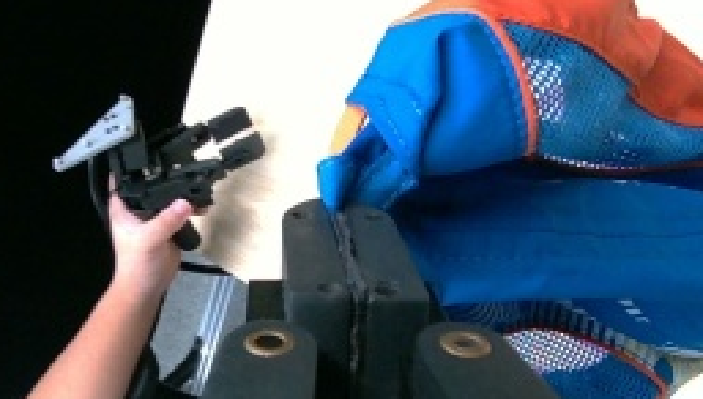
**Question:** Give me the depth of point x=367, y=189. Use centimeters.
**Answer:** 13.4

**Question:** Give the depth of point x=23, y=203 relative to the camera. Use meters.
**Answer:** 1.212

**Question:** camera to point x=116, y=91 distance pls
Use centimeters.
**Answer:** 127.1

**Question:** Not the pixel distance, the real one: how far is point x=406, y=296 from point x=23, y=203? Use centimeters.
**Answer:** 134.0

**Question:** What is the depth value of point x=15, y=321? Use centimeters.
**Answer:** 127.5

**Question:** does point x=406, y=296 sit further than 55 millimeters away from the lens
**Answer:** Yes

